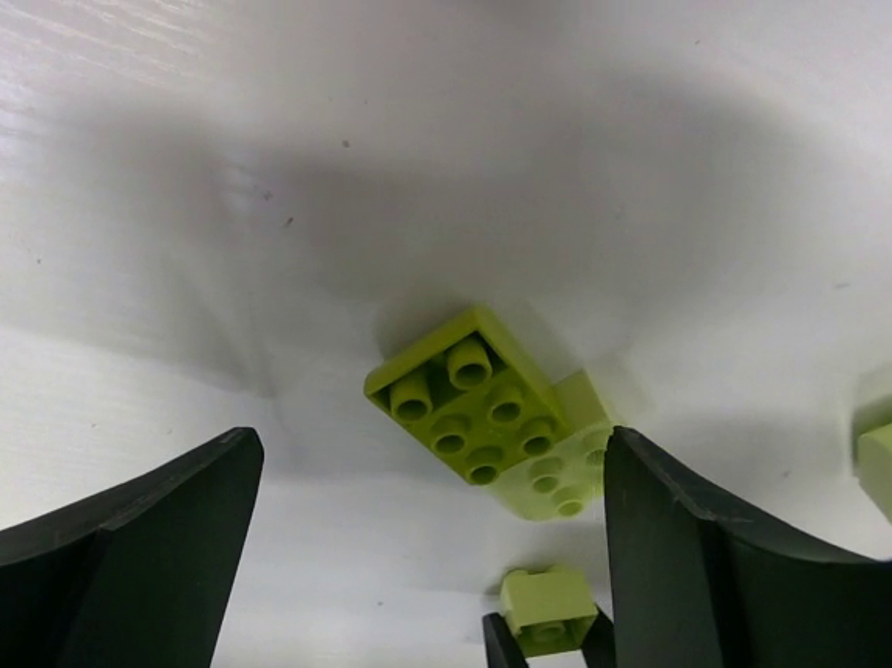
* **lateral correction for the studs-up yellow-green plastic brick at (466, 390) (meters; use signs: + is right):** 0.014
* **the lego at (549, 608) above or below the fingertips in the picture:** below
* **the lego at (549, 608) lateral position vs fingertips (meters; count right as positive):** 0.049
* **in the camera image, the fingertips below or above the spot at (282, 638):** above
